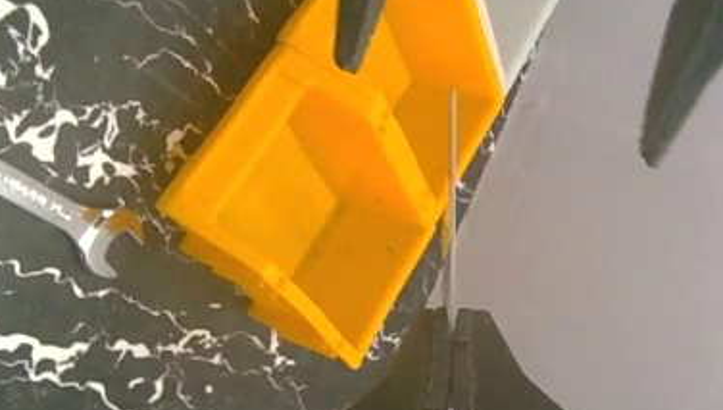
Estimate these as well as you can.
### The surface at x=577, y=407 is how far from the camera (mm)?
Approximately 717 mm.

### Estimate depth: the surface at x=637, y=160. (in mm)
Approximately 780 mm.

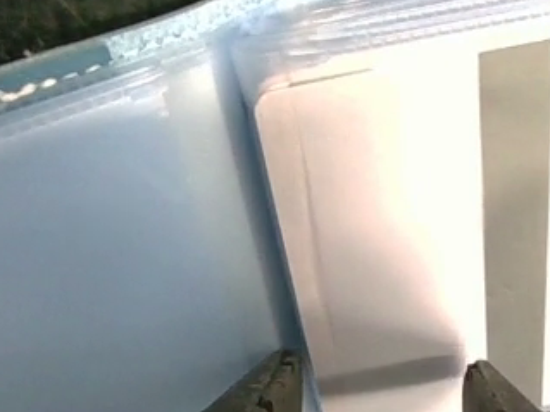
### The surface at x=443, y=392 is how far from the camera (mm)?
Approximately 150 mm.

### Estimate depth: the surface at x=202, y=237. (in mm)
Approximately 126 mm.

